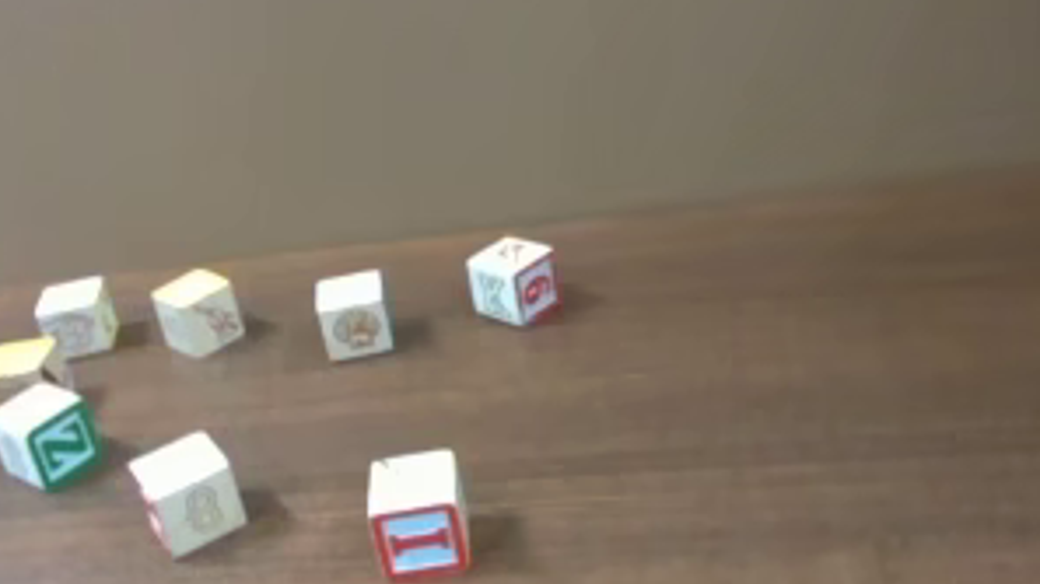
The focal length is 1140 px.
Compared to 0.02 m, is the white cube near (183, 477) wider? Answer yes or no. -> yes
how far away is the white cube near (183, 477) from the camera in this shot
Give it in meters. Round it. -> 0.41
